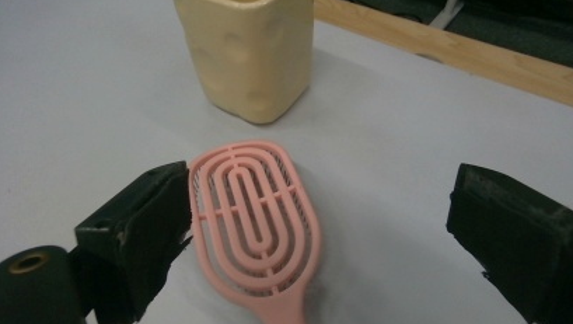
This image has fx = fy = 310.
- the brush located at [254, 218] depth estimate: 19.0 centimeters
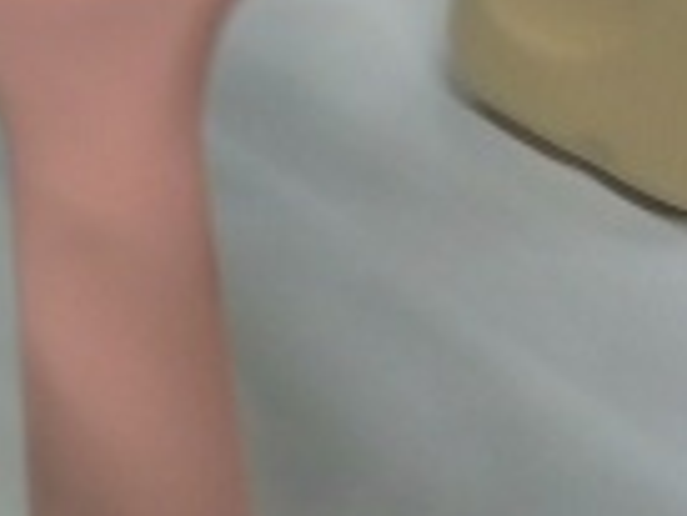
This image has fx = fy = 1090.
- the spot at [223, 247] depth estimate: 23.9 centimeters
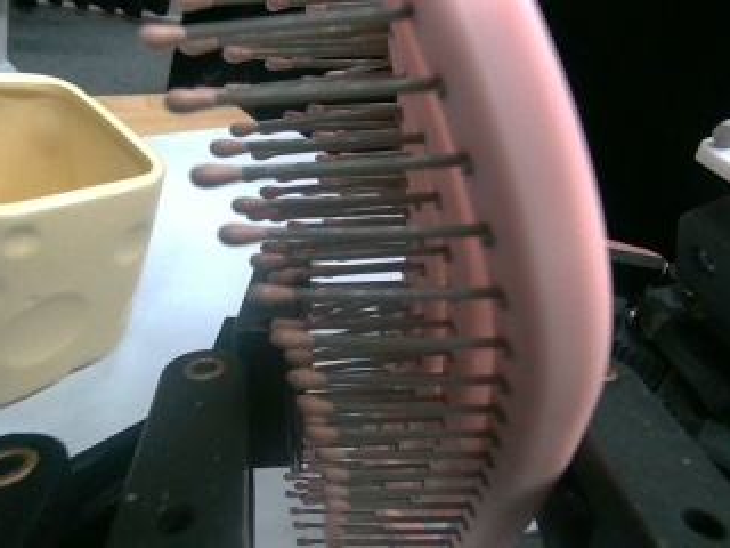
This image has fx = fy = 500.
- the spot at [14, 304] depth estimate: 16.3 centimeters
